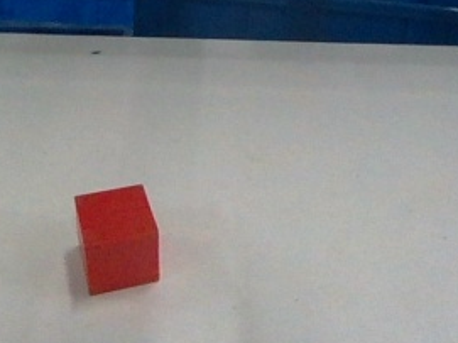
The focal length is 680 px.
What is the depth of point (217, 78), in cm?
50.5
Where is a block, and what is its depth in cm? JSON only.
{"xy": [119, 237], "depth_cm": 31.7}
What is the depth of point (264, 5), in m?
0.81
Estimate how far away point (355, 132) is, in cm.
45.1
